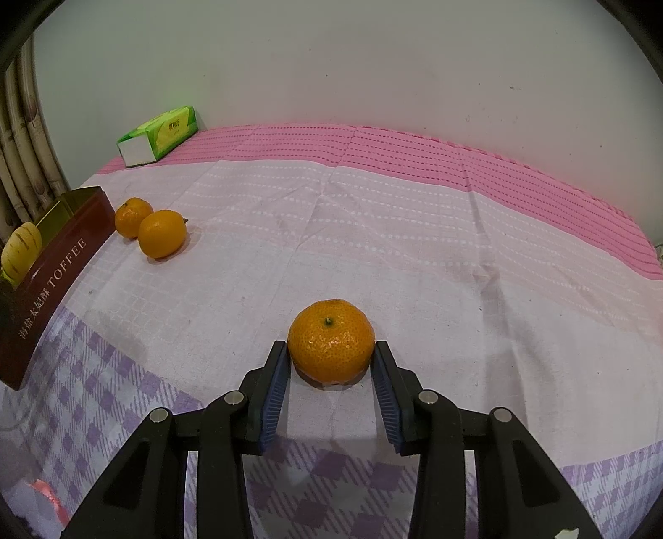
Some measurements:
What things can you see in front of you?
Three orange fruits, a green and white packet, a brown box, a yellow item in the box, a patterned cloth and gripper jaws.
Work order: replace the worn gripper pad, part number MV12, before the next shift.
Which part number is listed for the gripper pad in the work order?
The gripper pad's part number is MV12.
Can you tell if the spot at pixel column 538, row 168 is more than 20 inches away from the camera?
No.
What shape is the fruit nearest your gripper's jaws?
It is round, like a slightly flattened ball.
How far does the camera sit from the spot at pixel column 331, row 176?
10 inches.
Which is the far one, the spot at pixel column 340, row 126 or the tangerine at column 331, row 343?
The spot at pixel column 340, row 126.
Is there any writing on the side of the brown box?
Yes, the brown box has writing on its side.
